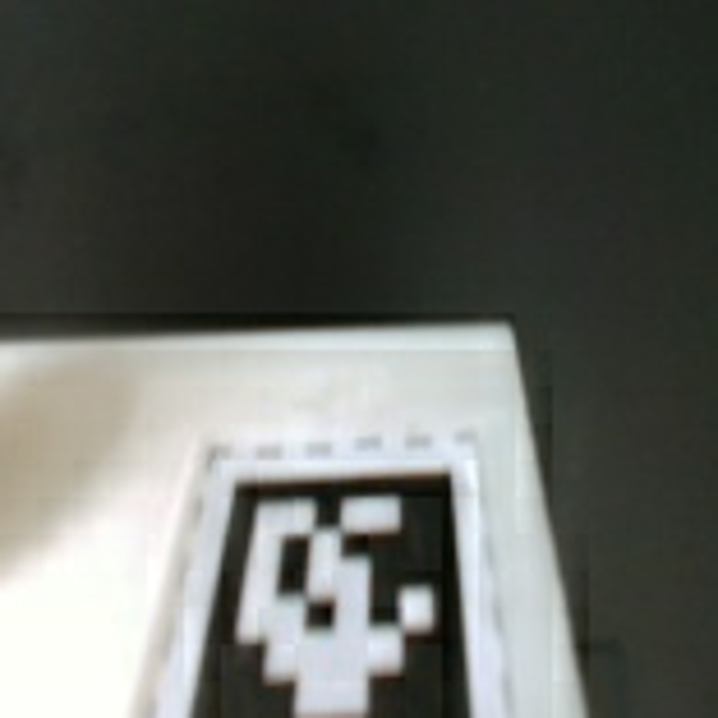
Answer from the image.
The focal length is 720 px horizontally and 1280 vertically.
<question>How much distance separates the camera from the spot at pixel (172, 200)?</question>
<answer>It's 146 mm away.</answer>
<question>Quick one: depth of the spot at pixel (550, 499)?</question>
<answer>The spot at pixel (550, 499) sits about 158 mm away.</answer>
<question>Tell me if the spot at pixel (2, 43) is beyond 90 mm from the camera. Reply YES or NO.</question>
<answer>YES.</answer>
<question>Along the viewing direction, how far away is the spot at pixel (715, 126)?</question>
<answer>I'd say 138 mm.</answer>
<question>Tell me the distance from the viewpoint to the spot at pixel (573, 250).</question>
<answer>It's about 145 mm away.</answer>
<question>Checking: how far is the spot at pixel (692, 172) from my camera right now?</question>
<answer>140 mm.</answer>
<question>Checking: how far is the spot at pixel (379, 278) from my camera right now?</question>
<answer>That's 148 mm.</answer>
